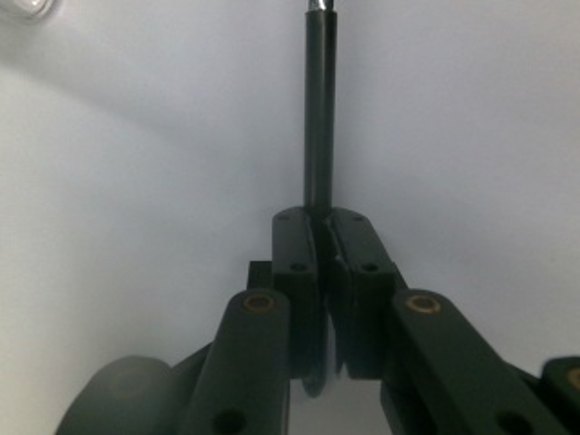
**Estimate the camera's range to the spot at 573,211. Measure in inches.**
4.4 in

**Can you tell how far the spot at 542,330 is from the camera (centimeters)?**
11.4 cm

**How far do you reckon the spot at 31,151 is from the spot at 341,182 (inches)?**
3.7 in

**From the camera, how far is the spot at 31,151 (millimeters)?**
116 mm

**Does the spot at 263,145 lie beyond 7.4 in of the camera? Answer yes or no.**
no

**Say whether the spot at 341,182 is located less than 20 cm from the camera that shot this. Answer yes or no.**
yes

